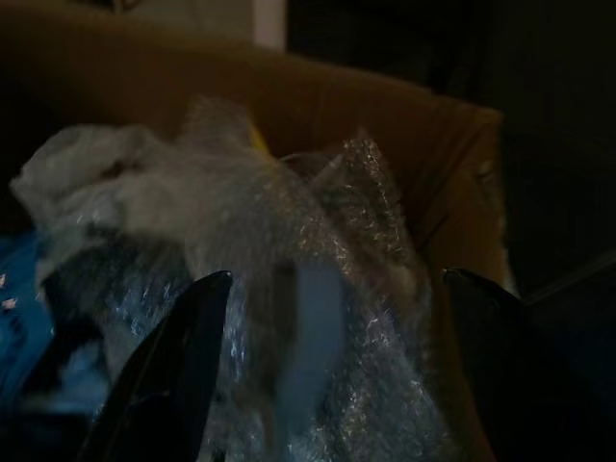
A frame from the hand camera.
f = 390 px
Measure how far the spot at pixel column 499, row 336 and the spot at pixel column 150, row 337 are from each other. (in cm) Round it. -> 7 cm
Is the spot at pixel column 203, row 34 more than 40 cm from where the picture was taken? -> no
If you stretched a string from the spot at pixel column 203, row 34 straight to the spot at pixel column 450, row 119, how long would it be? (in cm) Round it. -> 21 cm
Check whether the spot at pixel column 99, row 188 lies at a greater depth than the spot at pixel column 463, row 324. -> yes
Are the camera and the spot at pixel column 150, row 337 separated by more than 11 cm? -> no
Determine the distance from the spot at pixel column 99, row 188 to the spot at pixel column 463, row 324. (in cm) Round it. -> 32 cm
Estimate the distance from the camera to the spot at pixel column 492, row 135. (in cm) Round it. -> 30 cm
